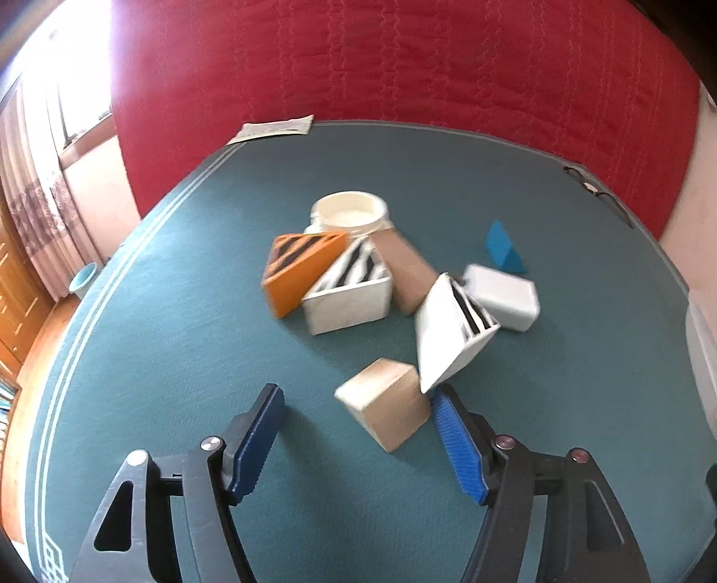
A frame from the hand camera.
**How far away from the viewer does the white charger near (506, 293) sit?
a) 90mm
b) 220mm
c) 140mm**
c

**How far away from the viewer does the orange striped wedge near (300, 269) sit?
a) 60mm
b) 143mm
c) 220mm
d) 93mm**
b

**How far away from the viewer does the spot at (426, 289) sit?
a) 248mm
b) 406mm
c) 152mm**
c

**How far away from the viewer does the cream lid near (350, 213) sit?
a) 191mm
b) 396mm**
a

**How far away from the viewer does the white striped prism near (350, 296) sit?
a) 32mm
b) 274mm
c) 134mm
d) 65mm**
c

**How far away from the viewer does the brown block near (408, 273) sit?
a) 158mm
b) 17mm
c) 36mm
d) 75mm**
a

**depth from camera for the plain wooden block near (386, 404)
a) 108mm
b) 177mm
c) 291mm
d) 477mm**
a

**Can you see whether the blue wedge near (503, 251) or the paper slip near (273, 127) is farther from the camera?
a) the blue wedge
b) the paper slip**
b

